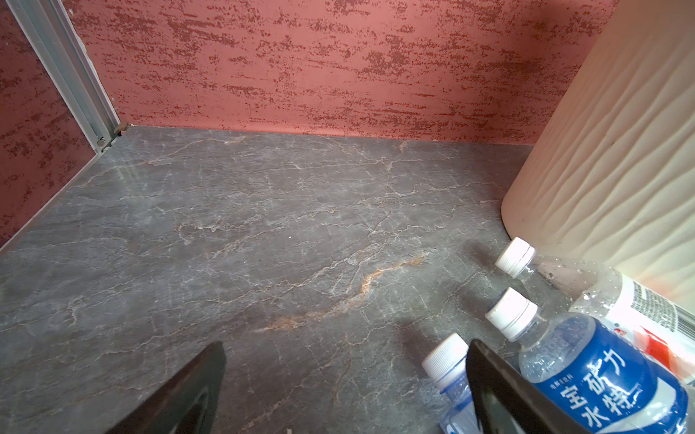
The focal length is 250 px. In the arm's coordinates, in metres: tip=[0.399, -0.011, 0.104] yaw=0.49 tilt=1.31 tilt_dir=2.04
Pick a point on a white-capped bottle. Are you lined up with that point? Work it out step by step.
White-capped bottle: pixel (623, 293)
Spot straight below the gripper: (326, 418)
Offset right in the image ≈ 0.209 m
Offset up in the image ≈ 0.060 m
Image right, in the arm's axes = (cos(yaw), sin(yaw)) = (cos(0.49), sin(0.49)) = (0.882, 0.471)
Image up, in the arm's axes = (-sin(yaw), cos(yaw)) = (-0.471, 0.882)
Move = offset right · image right + offset up · image up = 0.209 · (0.882, 0.471) + 0.060 · (-0.471, 0.882) = (0.156, 0.151) m
Target = tip + move = (0.399, -0.011) + (0.156, 0.151) = (0.555, 0.140) m
Distance to move = √(0.156² + 0.151²) = 0.217 m
Lined up (within 0.02 m)? 0.217 ≥ 0.02, so no
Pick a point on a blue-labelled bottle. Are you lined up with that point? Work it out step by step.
Blue-labelled bottle: pixel (445, 362)
Spot straight below the gripper: (326, 418)
Offset right in the image ≈ 0.071 m
Offset up in the image ≈ 0.020 m
Image right, in the arm's axes = (cos(yaw), sin(yaw)) = (cos(0.49), sin(0.49)) = (0.882, 0.471)
Image up, in the arm's axes = (-sin(yaw), cos(yaw)) = (-0.471, 0.882)
Move = offset right · image right + offset up · image up = 0.071 · (0.882, 0.471) + 0.020 · (-0.471, 0.882) = (0.053, 0.051) m
Target = tip + move = (0.399, -0.011) + (0.053, 0.051) = (0.452, 0.040) m
Distance to move = √(0.053² + 0.051²) = 0.074 m
Lined up (within 0.02 m)? 0.074 ≥ 0.02, so no
